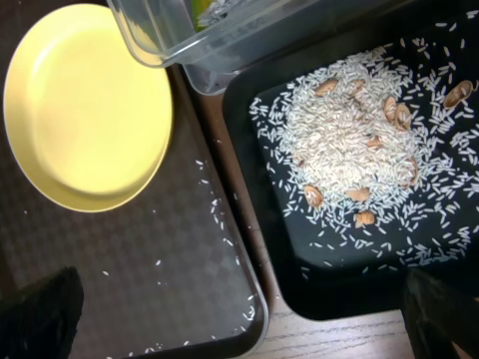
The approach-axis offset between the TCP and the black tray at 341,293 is 5 inches.
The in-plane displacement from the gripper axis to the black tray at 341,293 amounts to 3 inches right and 5 inches down.
